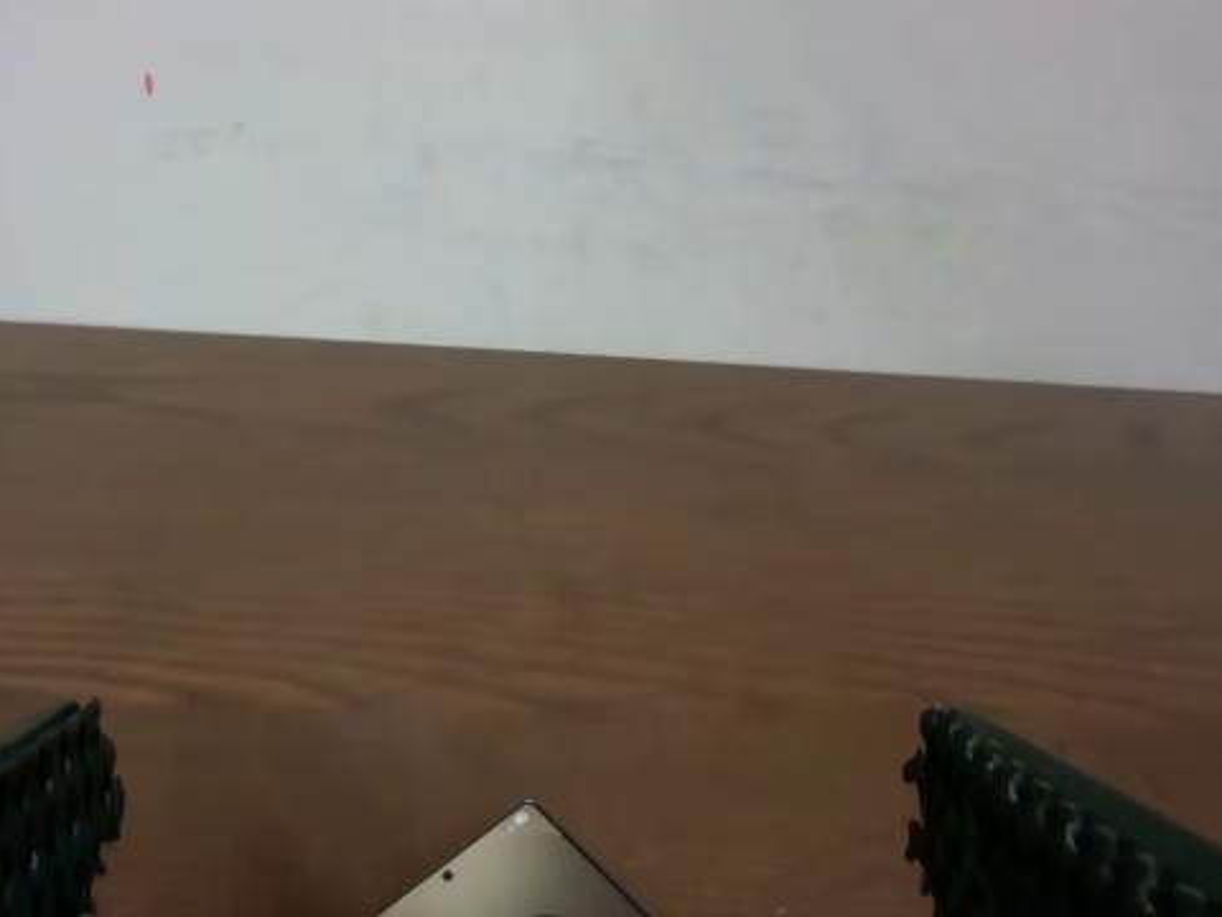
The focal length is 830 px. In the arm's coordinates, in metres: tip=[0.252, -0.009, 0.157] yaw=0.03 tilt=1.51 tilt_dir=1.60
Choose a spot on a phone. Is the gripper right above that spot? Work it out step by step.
Phone: pixel (528, 874)
Going straight down, the gripper lands: below the image
Gap right in the image ≈ 0.015 m
Gap up in the image ≈ 0.092 m
Image right, in the arm's axes = (cos(yaw), sin(yaw)) = (cos(0.03), sin(0.03)) = (1.000, 0.030)
Image up, in the arm's axes = (-sin(yaw), cos(yaw)) = (-0.030, 1.000)
Move = gap right * image right + gap up * image up = 0.015 * (1.000, 0.030) + 0.092 * (-0.030, 1.000) = (0.012, 0.092) m
Target = tip + move = (0.252, -0.009) + (0.012, 0.092) = (0.264, 0.083) m
Distance to move = sqrt(0.012^2 + 0.092^2) = 0.093 m
Lined up (within 0.02 m)? 0.093 >= 0.02, so no
